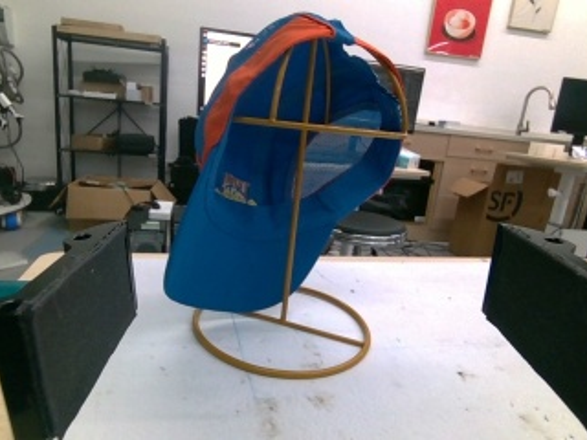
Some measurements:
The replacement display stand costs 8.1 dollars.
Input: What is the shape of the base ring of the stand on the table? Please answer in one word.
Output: Round
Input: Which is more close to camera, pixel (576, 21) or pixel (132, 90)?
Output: The closer one is pixel (132, 90).
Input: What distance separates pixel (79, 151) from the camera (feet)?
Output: The camera is 9.3 ft from pixel (79, 151).
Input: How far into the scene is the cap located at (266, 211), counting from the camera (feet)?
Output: About 1.1 ft from the camera.
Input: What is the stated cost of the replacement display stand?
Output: 8.1 dollars
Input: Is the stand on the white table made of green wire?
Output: No, it is gold-coloured.
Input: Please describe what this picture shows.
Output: A blue and orange cap hangs on a gold-coloured wire stand on a white table, between two black gripper jaws, with shelving, cardboard boxes and a counter in the background.
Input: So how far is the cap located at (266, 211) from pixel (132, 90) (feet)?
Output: My estimate is 9.3 ft.
